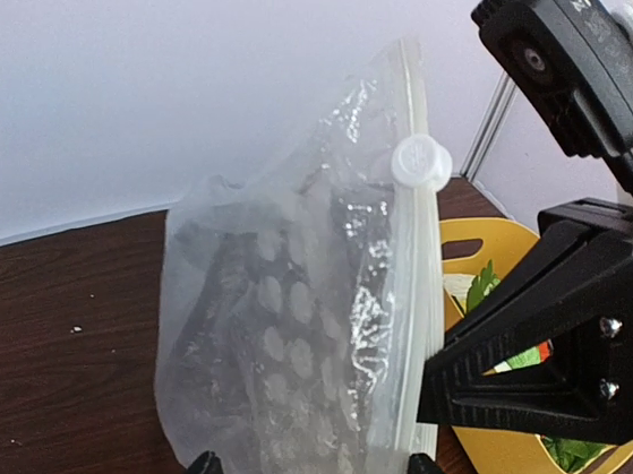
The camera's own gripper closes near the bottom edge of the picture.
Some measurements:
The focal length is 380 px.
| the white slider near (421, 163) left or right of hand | Right |
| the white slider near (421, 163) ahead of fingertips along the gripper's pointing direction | 3.9 cm |
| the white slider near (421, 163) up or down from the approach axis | Up |
